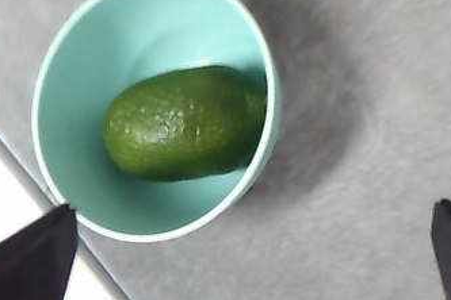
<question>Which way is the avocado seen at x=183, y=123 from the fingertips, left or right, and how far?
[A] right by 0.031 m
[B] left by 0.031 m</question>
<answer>[B] left by 0.031 m</answer>
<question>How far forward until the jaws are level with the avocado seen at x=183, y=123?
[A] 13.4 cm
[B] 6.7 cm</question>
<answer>[A] 13.4 cm</answer>
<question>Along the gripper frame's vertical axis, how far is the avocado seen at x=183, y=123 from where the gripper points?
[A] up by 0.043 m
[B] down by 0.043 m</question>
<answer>[B] down by 0.043 m</answer>
